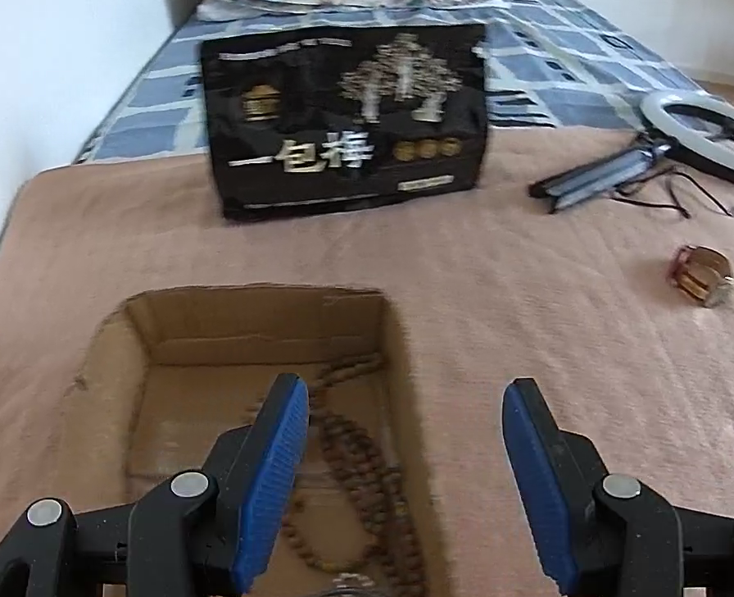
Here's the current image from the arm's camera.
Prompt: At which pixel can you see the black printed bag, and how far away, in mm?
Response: (351, 129), 386 millimeters

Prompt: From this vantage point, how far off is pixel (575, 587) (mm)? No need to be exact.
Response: 64

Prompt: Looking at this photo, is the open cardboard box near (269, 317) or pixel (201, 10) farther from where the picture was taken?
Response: pixel (201, 10)

